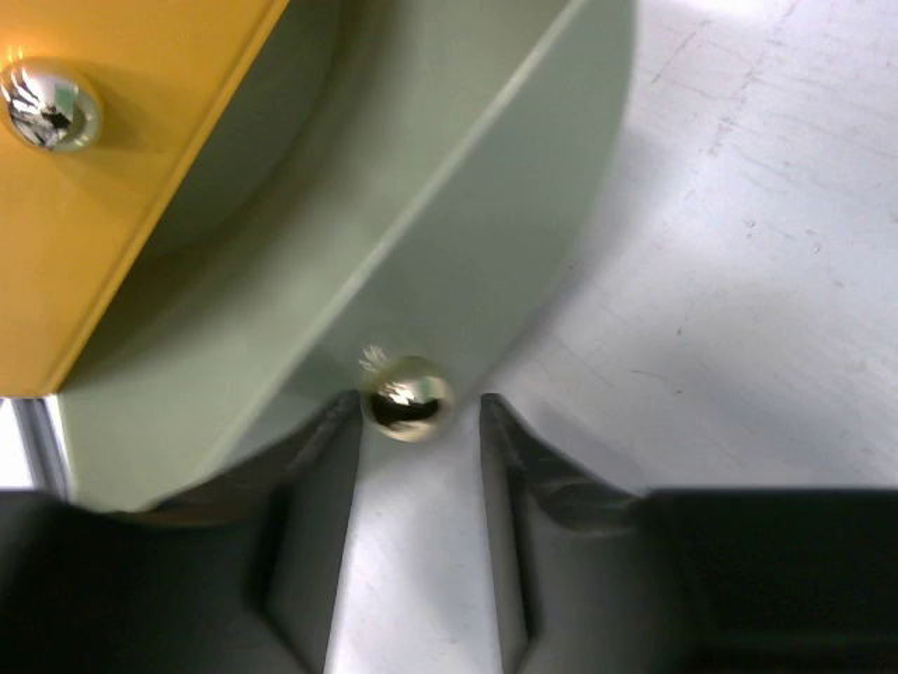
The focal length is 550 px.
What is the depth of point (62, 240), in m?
0.162
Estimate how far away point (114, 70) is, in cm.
14.3
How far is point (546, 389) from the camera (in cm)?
19.1
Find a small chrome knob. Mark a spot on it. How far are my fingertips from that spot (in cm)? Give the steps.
Where the fingertips would meet: pixel (418, 404), depth: about 14.9 cm
Small chrome knob: pixel (54, 113), depth: about 13.3 cm
Ahead = object depth - fingertip depth = 13.3 - 14.9 = -1.6 cm
Right of the fingertips: about -8.8 cm
Down from the fingertips: about -7.3 cm
Total distance = sqrt(ahead^2 + right^2 + down^2) = sqrt((-1.6)^2 + (-8.8)^2 + (-7.3)^2) = 11.5 cm
